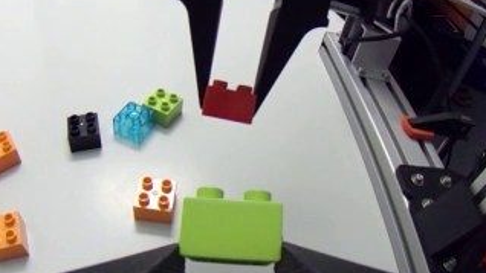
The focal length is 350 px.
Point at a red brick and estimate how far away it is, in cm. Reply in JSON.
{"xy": [230, 99], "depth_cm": 21.0}
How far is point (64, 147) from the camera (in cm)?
31.4
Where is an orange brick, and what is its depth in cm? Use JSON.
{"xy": [155, 197], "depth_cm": 27.1}
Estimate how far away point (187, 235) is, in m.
0.11
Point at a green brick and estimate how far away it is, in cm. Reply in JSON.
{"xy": [231, 228], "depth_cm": 10.9}
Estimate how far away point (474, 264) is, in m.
0.23
